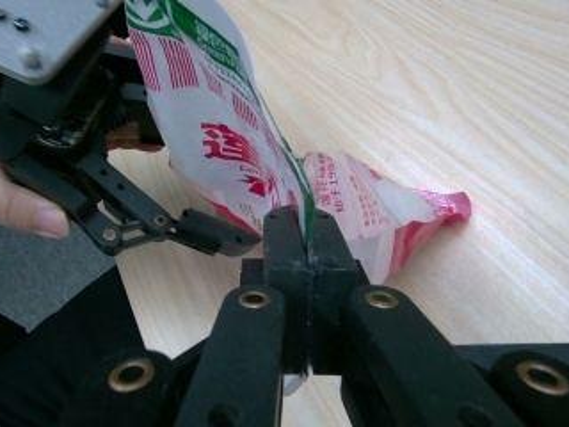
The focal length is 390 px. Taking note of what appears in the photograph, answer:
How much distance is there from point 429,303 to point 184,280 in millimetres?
149

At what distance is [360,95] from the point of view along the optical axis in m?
0.287

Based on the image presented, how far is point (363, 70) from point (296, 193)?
222 millimetres

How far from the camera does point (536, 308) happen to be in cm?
19.6

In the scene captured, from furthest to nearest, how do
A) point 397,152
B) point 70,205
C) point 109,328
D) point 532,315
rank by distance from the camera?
point 109,328, point 397,152, point 532,315, point 70,205

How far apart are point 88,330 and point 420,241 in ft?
0.951

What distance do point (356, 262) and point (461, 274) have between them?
14.7cm

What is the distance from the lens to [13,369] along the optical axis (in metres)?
0.322

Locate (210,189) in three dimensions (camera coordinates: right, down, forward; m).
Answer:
(-0.030, -0.010, 0.155)

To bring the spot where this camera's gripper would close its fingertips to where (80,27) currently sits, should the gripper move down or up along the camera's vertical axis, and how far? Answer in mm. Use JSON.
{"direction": "up", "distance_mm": 69}

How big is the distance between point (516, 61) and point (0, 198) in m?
0.319

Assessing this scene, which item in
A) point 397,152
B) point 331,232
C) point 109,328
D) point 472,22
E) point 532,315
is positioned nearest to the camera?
point 331,232

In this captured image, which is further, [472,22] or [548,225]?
[472,22]

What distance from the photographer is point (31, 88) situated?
0.450 feet

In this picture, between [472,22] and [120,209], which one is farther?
[472,22]

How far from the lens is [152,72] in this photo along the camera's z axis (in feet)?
0.343

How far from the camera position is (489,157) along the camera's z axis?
0.239m

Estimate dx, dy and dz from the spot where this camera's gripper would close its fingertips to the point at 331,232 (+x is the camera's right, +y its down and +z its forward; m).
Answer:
(0.009, -0.002, -0.018)

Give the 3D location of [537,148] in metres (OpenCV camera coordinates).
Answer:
(0.149, -0.038, 0.235)

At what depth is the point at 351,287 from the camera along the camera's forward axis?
0.259 feet

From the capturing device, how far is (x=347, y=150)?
26.7 centimetres

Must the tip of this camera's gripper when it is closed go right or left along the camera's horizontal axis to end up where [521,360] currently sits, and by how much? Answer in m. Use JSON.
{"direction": "right", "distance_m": 0.032}

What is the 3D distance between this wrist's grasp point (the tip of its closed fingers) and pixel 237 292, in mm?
42

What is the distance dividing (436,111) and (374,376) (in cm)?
23.9

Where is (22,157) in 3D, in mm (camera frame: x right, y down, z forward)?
(-111, -24, 156)

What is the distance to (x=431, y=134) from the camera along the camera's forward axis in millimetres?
257

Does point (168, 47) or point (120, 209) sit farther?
point (120, 209)
